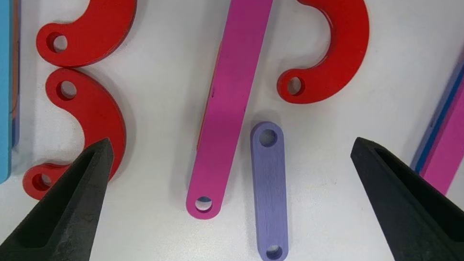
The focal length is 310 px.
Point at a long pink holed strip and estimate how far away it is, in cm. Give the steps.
Location: (249, 7)
Endpoints: (208, 97), (246, 107)
Size in pixels = √((246 − 208)² + (107 − 97)²) = 39 px
Actual size ≈ 2.0 cm
Depth = focal length × actual size ÷ size in pixels = 310 × 2.0 ÷ 39 = 15.9 cm
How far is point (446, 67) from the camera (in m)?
0.18
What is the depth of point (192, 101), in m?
0.17
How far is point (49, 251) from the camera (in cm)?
7.2
